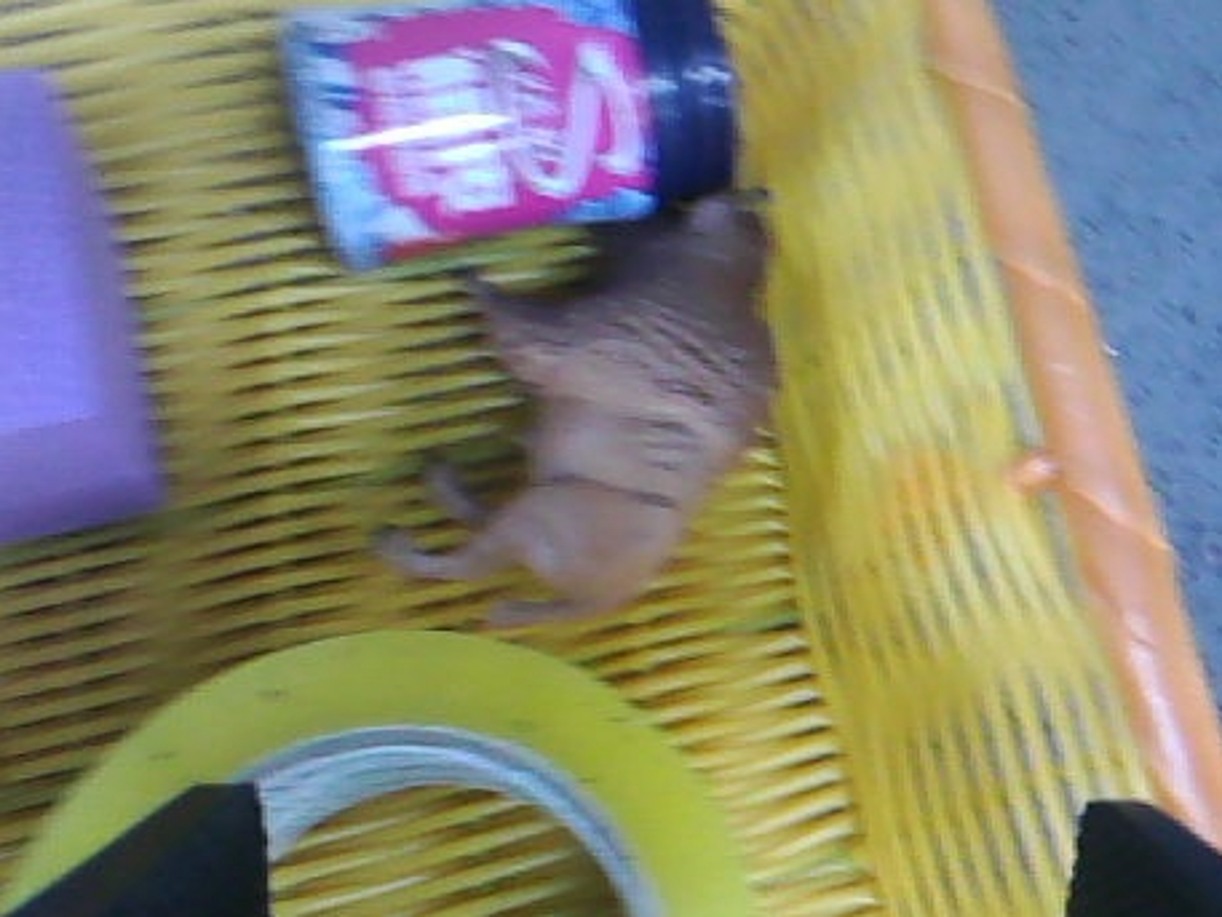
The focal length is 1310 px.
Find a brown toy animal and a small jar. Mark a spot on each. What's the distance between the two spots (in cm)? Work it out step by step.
Brown toy animal: at (648, 370), depth ~ 23.8 cm
Small jar: at (565, 97), depth ~ 23.9 cm
Difference across the image ~ 5.1 cm
Depth difference = 23.9 - 23.8 = 0.1 cm
Distance = sqrt(difference across the image**2 + depth difference**2) = sqrt(5.1**2 + 0.1**2) = 5.1 cm
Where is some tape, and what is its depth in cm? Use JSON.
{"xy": [340, 720], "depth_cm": 20.1}
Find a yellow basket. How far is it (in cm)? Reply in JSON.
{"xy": [910, 645], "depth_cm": 23.6}
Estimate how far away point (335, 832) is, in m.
0.239
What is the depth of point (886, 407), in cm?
24.2
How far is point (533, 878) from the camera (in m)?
0.243
